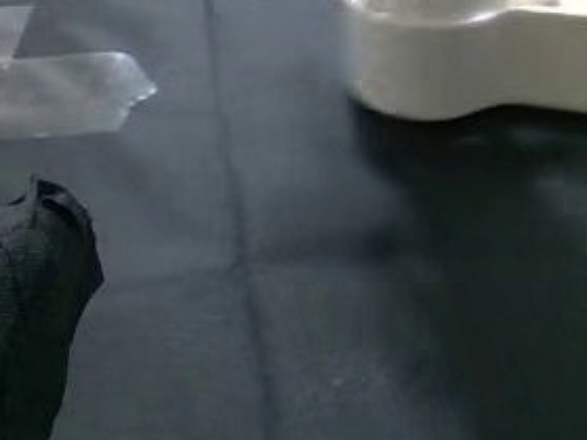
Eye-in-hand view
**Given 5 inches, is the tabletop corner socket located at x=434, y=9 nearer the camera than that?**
No.

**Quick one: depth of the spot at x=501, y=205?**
10.0 inches.

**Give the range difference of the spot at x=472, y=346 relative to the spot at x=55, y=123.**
-3.5 inches.

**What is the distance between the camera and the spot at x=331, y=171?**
10.6 inches.

